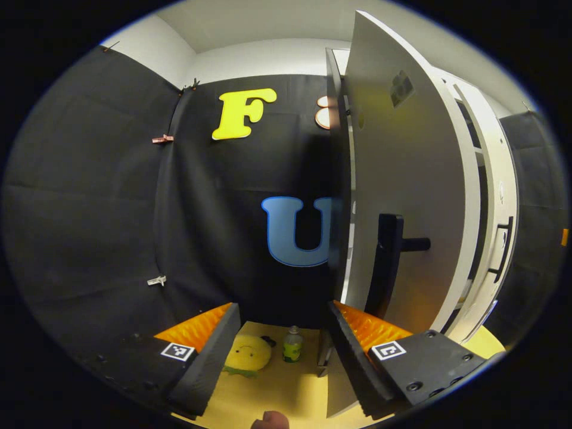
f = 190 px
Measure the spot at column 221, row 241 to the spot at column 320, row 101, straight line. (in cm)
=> Roughly 81.8cm in a straight line.
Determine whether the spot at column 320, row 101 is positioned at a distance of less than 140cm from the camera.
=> Yes
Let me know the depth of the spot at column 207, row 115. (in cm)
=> Around 74.4cm.
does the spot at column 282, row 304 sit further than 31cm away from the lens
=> Yes
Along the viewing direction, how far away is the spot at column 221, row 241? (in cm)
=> About 74.7cm.
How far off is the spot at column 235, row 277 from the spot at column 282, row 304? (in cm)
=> Around 24.6cm.
